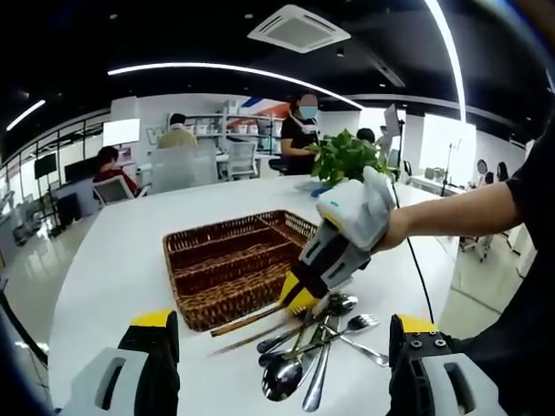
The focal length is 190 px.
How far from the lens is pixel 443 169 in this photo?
10.323 ft

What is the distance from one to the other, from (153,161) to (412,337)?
1342 millimetres

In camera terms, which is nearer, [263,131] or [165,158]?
[165,158]

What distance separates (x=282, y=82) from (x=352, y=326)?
5.349 metres

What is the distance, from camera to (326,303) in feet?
0.941

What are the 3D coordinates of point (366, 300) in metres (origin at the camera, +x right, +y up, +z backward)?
(0.162, -0.168, -0.296)

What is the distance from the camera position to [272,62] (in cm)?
314.9

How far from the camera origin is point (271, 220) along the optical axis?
22.09 inches

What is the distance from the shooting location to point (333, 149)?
0.746 m

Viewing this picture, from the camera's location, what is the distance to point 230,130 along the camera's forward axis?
4.107 meters

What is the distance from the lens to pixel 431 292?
289mm

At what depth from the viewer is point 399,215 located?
219 millimetres

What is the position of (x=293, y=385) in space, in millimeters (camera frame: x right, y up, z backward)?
(16, -210, -155)

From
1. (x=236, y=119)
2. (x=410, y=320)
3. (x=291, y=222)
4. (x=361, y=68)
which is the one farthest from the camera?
(x=236, y=119)

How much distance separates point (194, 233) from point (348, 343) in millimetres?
399

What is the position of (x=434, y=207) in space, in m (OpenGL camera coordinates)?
(0.220, 0.005, -0.206)

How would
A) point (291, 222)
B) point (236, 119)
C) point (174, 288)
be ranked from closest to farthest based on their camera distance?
point (174, 288) → point (291, 222) → point (236, 119)

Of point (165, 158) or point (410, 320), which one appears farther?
point (165, 158)

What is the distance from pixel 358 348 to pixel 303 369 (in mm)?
87

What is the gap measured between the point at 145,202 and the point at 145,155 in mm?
3673

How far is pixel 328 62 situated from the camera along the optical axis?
10.032 ft

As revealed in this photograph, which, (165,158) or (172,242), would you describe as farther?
(165,158)

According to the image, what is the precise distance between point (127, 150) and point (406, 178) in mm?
5696
